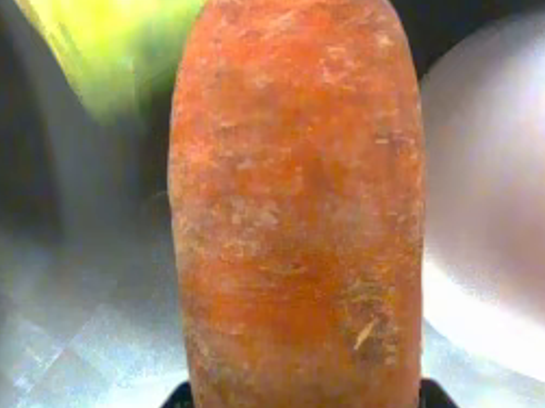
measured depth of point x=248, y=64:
0.072 m
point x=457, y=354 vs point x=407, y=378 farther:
point x=457, y=354
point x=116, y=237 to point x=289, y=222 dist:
0.078 m
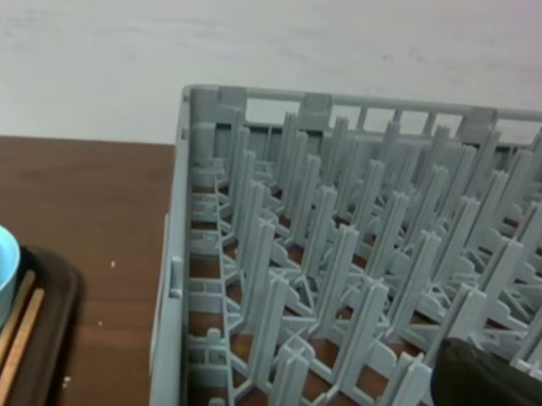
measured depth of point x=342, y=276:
0.317 m
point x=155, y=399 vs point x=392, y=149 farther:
point x=392, y=149
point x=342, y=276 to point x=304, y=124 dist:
0.220 m
